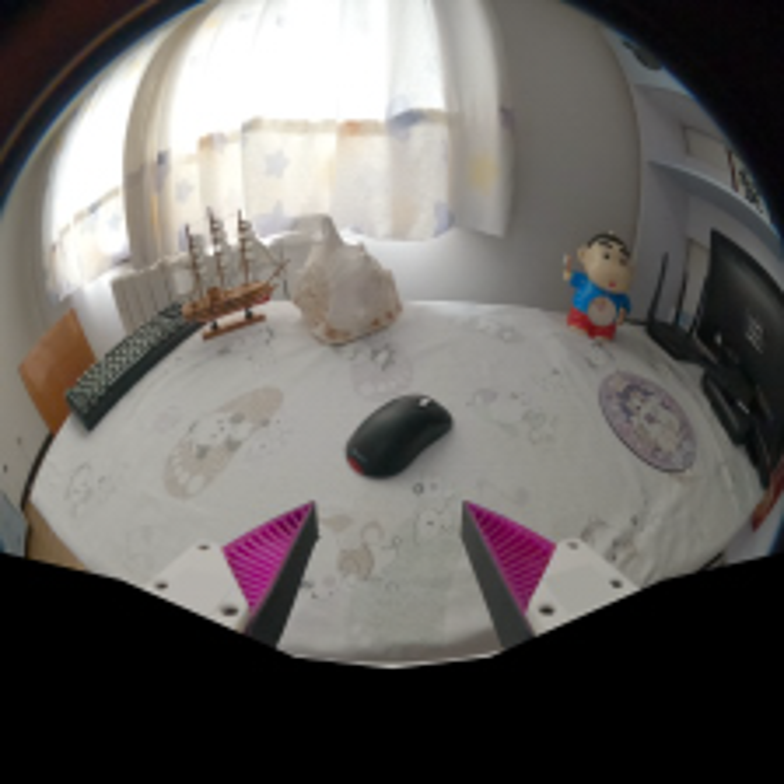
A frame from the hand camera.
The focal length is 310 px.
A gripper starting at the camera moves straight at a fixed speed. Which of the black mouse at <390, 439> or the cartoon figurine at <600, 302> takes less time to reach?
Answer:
The black mouse
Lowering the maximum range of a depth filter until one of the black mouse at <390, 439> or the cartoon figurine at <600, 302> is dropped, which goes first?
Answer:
The cartoon figurine
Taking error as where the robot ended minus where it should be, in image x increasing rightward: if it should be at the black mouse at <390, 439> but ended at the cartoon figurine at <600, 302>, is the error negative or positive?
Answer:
Positive
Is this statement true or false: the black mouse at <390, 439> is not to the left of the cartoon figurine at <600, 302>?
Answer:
False
